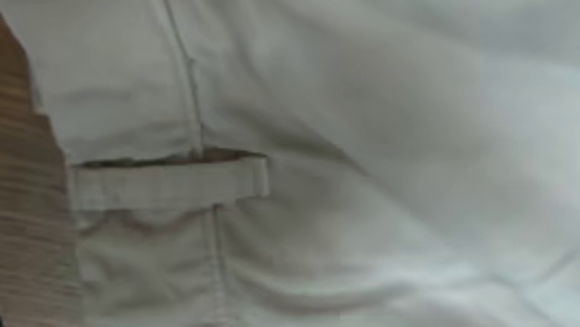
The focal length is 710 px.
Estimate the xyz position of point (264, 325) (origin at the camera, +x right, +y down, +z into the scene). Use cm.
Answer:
(-0.8, 5.4, 24.9)

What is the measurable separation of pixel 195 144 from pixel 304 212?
0.042m

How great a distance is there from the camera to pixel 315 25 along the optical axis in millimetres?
211

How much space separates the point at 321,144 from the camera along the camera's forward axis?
8.99 inches

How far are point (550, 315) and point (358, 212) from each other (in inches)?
3.16

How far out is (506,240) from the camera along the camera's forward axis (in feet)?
0.784

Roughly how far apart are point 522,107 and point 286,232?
87 mm

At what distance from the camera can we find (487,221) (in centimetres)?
23.6

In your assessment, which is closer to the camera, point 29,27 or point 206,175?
point 29,27

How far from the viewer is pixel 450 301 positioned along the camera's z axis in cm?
24.8

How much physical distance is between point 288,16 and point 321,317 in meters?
0.104

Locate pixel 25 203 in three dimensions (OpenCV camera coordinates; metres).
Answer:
(-0.084, 0.012, 0.237)

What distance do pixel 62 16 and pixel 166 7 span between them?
3.0 cm

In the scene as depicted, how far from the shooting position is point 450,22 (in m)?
0.211

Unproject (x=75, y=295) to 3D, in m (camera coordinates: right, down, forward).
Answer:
(-0.072, 0.044, 0.251)

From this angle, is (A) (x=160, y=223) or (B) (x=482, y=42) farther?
(A) (x=160, y=223)

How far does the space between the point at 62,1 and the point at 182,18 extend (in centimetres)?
3.5

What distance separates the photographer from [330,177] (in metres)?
0.233

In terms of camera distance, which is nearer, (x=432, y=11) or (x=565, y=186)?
(x=432, y=11)

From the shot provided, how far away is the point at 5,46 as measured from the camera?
0.709ft

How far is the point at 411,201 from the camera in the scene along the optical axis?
0.770 feet
